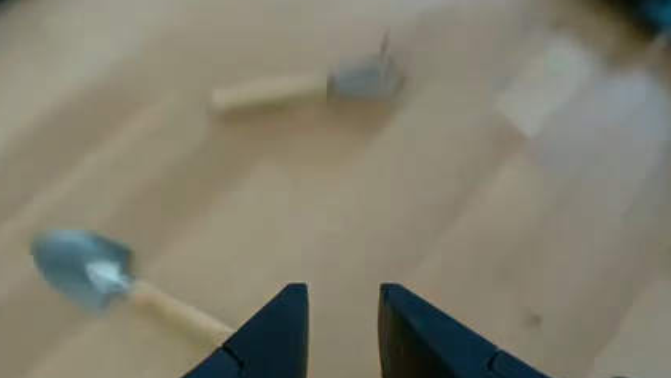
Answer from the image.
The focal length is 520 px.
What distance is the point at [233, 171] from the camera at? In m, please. About 0.391 m
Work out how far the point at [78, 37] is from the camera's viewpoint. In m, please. About 0.406 m
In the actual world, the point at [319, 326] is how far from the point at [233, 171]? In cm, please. About 13.2 cm
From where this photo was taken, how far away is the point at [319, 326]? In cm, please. About 36.3 cm
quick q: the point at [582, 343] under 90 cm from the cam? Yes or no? Yes
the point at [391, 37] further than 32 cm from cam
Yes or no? Yes
